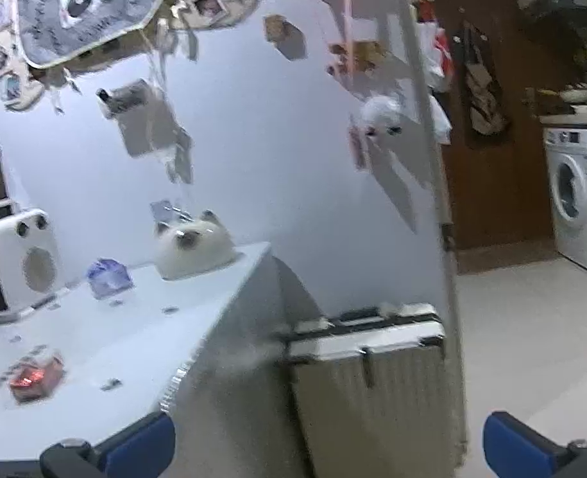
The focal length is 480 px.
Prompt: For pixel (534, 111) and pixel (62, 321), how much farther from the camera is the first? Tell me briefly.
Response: About 197.5 cm further away.

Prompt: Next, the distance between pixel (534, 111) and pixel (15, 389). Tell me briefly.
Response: 321.8 cm or so.

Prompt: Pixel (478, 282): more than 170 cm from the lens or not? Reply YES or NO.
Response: YES

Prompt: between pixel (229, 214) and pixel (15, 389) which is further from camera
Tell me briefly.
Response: The farther one is pixel (229, 214).

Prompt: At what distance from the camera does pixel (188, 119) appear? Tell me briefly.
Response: 112.4 cm from the camera.

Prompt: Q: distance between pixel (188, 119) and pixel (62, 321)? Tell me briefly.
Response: Roughly 55.3 cm in a straight line.

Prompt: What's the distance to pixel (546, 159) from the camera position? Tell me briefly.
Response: Roughly 287.6 cm.

